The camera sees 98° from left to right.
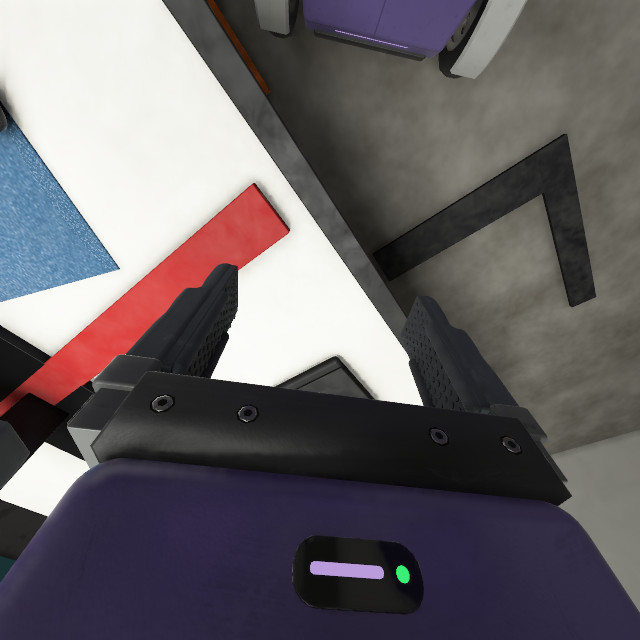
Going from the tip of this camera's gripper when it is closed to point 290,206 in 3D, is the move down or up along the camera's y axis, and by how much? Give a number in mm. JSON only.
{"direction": "up", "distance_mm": 136}

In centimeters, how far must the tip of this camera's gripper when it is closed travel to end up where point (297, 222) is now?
24.5

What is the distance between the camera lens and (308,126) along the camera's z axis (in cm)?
93.1

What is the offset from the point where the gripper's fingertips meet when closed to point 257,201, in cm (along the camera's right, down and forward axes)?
(-7.8, -13.3, 18.1)

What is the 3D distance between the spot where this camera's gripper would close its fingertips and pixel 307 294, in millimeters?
274

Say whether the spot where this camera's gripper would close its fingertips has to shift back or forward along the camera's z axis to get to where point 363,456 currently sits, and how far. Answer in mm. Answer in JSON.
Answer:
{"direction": "back", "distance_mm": 97}

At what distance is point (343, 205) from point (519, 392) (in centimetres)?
150.2

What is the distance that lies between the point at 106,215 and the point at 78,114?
0.108 metres

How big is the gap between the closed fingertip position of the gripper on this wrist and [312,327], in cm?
30.8

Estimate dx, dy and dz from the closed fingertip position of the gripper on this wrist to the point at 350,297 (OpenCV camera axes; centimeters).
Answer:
(4.4, -2.5, 27.4)

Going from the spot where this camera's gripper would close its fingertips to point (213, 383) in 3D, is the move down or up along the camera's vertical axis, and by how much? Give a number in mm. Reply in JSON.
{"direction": "down", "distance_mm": 24}

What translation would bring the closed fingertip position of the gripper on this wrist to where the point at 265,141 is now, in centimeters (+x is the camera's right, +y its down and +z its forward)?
(-6.4, -19.1, 15.9)

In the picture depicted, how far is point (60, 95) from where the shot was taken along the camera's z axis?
295 millimetres

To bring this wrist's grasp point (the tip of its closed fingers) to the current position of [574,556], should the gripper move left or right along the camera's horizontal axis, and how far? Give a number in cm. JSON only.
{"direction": "right", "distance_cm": 4.0}

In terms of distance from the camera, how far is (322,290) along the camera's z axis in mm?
421

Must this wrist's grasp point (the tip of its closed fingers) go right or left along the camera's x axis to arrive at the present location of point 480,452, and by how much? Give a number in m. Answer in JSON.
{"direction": "right", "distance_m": 0.033}

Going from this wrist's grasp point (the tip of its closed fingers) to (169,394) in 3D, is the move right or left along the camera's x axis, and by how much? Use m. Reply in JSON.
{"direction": "left", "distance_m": 0.036}

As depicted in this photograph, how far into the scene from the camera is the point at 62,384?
519mm

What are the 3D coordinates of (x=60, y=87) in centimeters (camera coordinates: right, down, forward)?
(-27.3, -24.4, 29.1)

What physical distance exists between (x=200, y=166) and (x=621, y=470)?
2713 mm
